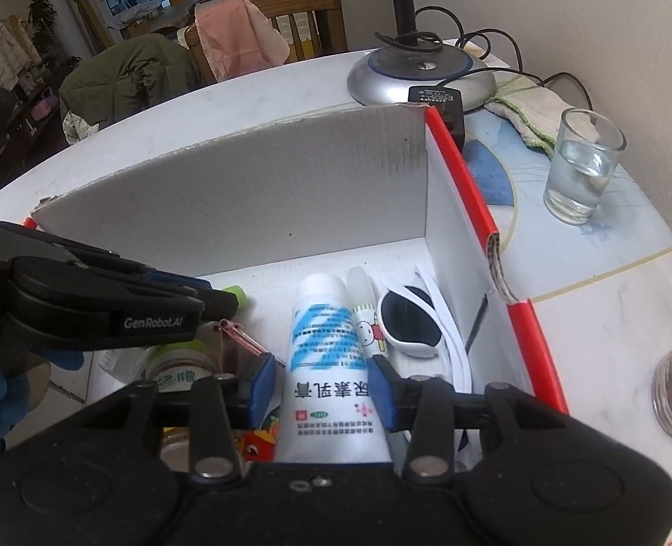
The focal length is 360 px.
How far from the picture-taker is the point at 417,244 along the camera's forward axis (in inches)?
10.24

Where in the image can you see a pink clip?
(238, 335)

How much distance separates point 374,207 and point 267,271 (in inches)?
3.63

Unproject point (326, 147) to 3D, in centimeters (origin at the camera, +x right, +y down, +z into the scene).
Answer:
(-0.5, -7.0, 19.8)

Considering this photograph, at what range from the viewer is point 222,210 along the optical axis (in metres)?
0.226

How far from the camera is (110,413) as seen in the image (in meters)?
0.072

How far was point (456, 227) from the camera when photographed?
0.169 metres

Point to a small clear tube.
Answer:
(363, 286)

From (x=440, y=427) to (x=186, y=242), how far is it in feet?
0.732

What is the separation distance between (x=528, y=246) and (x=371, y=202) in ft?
0.411

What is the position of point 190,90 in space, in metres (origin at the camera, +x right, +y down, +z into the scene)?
(-0.464, -0.589, 1.004)

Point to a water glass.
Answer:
[580,164]

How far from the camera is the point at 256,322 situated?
0.802 feet

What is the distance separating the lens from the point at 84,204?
201 millimetres

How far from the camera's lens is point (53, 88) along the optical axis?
2.737m

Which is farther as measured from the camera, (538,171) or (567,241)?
(538,171)

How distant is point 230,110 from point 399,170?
1.060 feet

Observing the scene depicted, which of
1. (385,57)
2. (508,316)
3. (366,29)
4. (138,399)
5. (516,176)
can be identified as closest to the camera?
(138,399)

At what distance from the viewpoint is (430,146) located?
0.185 meters

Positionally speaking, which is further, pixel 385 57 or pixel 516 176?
pixel 385 57

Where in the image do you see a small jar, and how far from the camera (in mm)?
(179, 369), 175 mm
